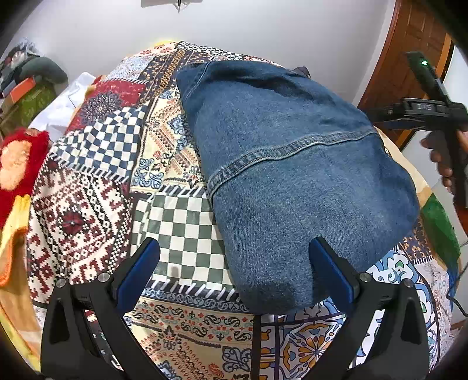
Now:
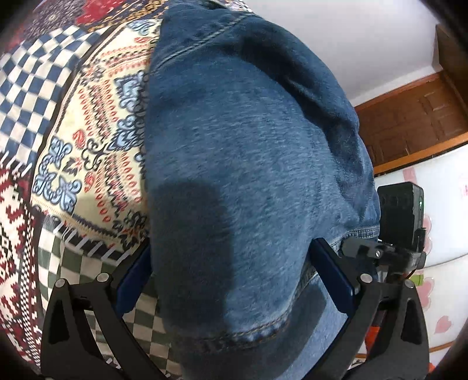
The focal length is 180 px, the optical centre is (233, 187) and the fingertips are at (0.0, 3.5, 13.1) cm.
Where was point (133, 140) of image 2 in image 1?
[186, 144]
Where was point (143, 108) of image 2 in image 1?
[187, 130]
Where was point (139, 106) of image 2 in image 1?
[185, 130]
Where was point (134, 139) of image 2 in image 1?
[187, 143]
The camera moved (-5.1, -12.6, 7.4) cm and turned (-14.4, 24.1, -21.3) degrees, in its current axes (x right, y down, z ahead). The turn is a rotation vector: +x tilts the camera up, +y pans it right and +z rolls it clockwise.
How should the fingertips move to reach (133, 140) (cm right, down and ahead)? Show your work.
Same point in image 1: (186, 144)
Lens distortion: large, but it mostly cancels out here
Without the rotation = (186, 144) rotated by (14.4, -24.1, 21.3) degrees = (116, 38)
Parallax in y = 38 − 140 = -102 px
Pixels from centre = 38 − 187 = -149 px
Depth = (focal length × move down − pixels from centre × move ahead) / parallax = (180 × (-12.6) − (-149) × 7.4) / (-102) = (-2268 − (-1102.6)) / (-102) = -1165.4 / (-102) = 11.4 cm
Right of the camera ≈ -7.2 cm
Down from the camera ≈ -3.5 cm
Offset = (right, down, depth) − fingertips = (-7.2, -3.5, 11.4) − (0.0, 3.5, 13.1) = (-7.2, -7.0, -1.7) cm
Is that point where the fingertips would close? no
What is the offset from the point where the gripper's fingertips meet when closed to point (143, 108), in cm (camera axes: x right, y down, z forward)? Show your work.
Same point in image 1: (187, 130)
Lens distortion: large, but it mostly cancels out here
Without the rotation = (187, 130) rotated by (14.4, -24.1, 21.3) degrees = (123, 19)
Parallax in y = 19 − 108 = -89 px
Pixels from centre = 19 − 187 = -168 px
Depth = (focal length × move down − pixels from centre × move ahead) / parallax = (180 × (-12.6) − (-168) × 7.4) / (-89) = (-2268 − (-1243.2)) / (-89) = -1024.8 / (-89) = 11.5 cm
Right of the camera ≈ -6.8 cm
Down from the camera ≈ -6.0 cm
Offset = (right, down, depth) − fingertips = (-6.8, -6.0, 11.5) − (0.0, 3.5, 13.1) = (-6.8, -9.5, -1.6) cm
Is that point where the fingertips would close? no
